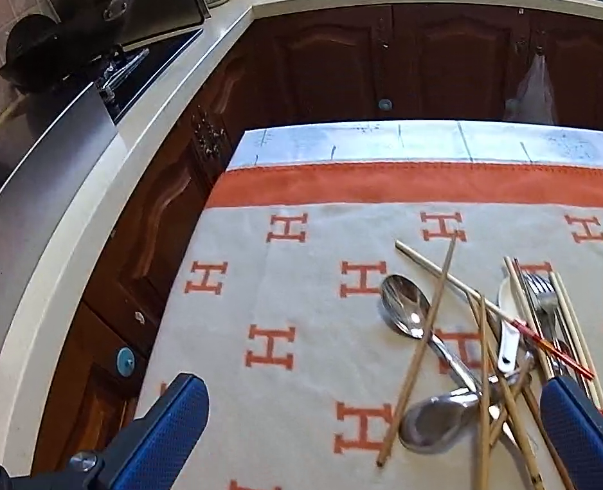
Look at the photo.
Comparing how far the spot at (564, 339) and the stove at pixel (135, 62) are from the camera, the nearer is the spot at (564, 339).
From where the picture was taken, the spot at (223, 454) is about 29.9 cm away.
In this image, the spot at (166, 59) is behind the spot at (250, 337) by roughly 31.9 cm.
